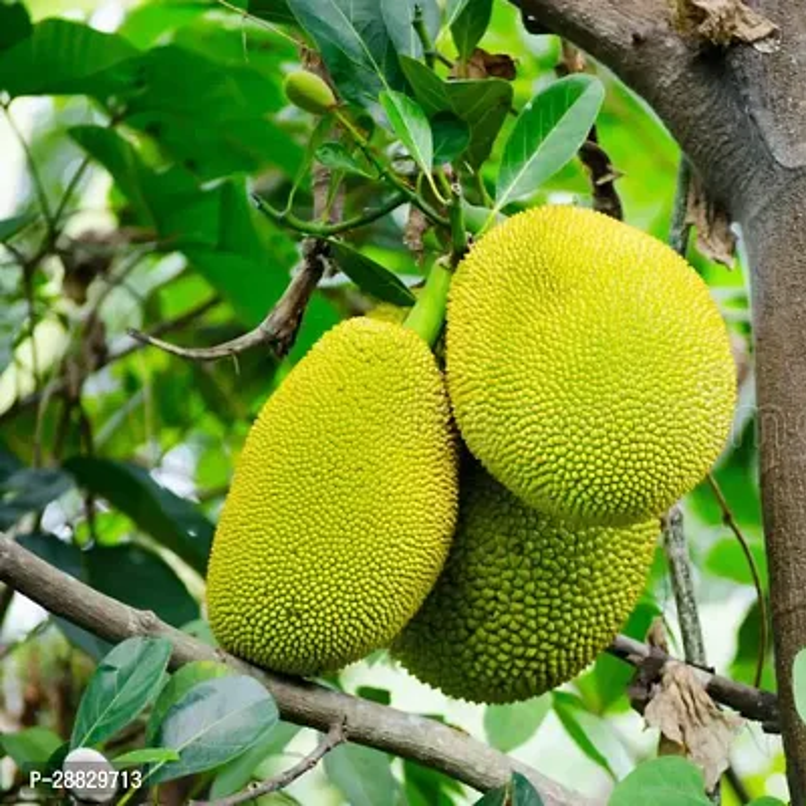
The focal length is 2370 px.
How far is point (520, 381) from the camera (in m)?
2.048
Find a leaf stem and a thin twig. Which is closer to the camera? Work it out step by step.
Leaf stem: pixel (329, 228), depth ≈ 226.1 cm
Thin twig: pixel (754, 579), depth ≈ 253.2 cm
Comparison: 226.1 < 253.2
Answer: leaf stem
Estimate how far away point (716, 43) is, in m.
2.260
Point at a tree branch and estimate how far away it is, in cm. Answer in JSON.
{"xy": [712, 682], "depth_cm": 226.1}
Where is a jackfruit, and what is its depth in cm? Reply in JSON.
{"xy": [335, 502], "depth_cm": 207.7}
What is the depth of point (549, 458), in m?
2.017
